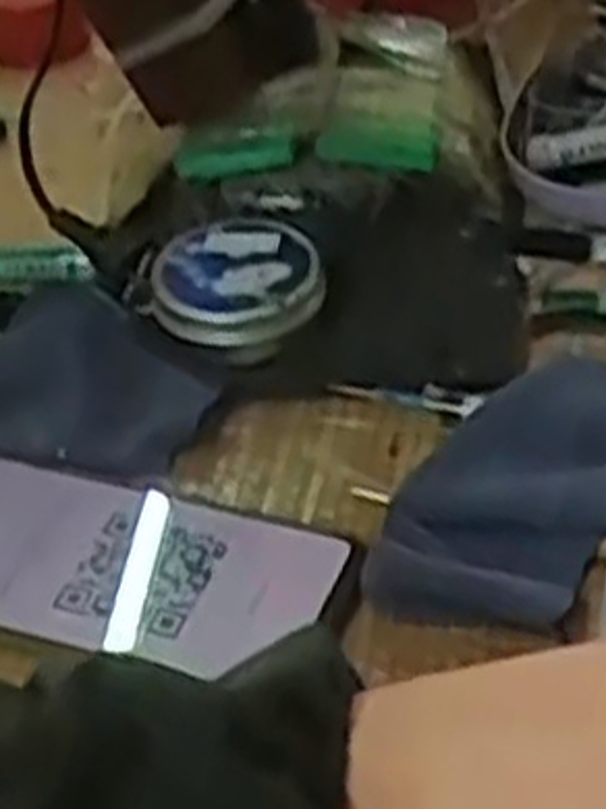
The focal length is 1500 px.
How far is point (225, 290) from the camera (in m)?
0.593
